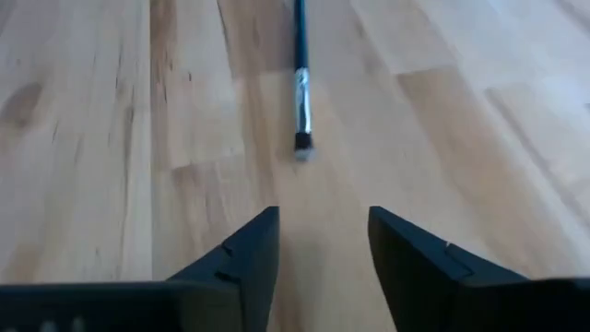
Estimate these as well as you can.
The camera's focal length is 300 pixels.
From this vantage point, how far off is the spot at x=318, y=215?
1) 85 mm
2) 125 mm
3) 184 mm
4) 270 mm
2)
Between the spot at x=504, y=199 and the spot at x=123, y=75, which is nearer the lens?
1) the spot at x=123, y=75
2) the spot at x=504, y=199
2)
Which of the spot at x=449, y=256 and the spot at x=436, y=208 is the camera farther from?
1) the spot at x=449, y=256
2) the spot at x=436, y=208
2)
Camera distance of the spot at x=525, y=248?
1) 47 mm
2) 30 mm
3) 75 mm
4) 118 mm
4)
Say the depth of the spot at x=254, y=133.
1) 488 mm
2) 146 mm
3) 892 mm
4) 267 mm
2)
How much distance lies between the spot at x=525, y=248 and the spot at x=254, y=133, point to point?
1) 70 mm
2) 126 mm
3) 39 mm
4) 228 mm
2)
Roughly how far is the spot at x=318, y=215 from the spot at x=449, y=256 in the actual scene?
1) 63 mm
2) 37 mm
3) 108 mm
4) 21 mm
1)
